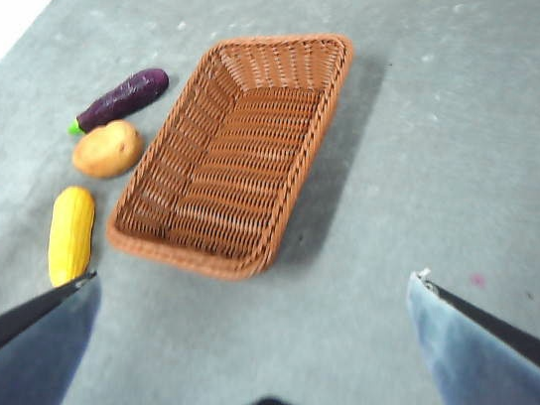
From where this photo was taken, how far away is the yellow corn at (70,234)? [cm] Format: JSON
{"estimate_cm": 50.8}

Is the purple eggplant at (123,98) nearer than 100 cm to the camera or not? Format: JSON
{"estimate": true}

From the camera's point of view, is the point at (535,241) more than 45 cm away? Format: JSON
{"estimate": false}

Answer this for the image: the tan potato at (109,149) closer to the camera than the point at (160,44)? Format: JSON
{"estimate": true}

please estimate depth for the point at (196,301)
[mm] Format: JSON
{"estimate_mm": 444}

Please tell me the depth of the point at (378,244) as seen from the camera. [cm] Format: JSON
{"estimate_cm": 40.5}

